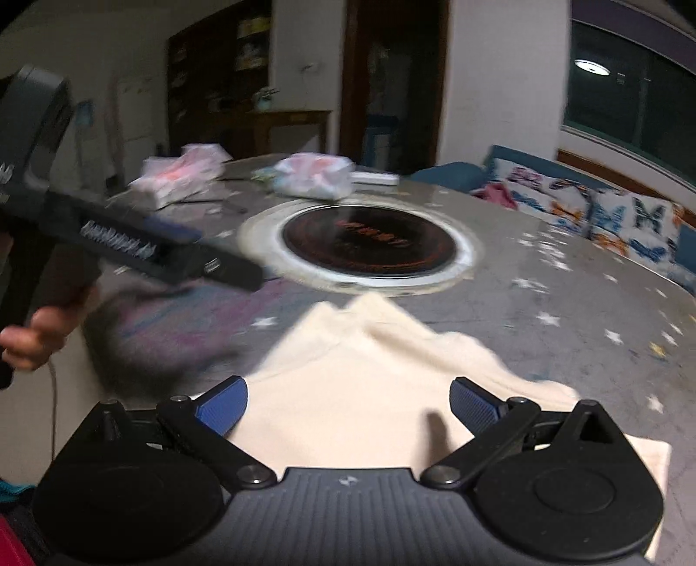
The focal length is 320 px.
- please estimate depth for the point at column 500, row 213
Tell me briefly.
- In camera coordinates, the point at column 500, row 213 has a depth of 54.7cm.
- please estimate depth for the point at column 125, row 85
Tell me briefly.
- In camera coordinates, the point at column 125, row 85 has a depth of 250.5cm.
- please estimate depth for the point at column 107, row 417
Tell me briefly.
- In camera coordinates, the point at column 107, row 417 has a depth of 6.8cm.
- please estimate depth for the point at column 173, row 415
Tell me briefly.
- In camera coordinates, the point at column 173, row 415 has a depth of 7.6cm.
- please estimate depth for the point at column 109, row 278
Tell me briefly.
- In camera coordinates, the point at column 109, row 278 has a depth of 29.4cm.
